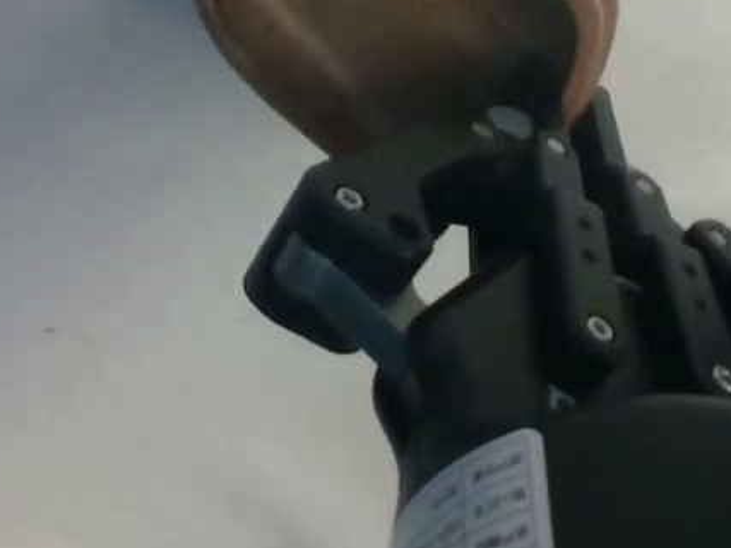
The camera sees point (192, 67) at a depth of 30.0 centimeters.
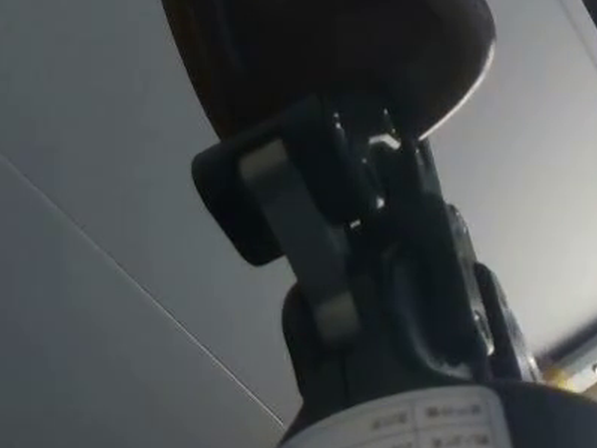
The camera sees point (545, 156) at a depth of 147.4 centimeters.
